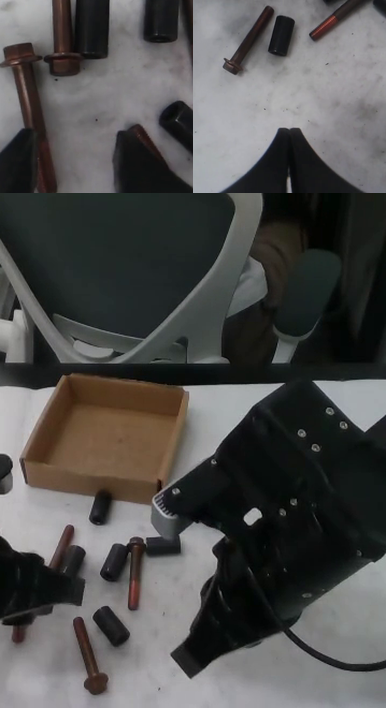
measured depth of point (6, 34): 151 mm
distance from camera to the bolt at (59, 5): 152 mm
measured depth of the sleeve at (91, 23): 152 mm
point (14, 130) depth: 150 mm
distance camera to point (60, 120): 157 mm
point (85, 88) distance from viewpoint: 162 mm
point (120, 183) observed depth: 113 mm
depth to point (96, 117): 163 mm
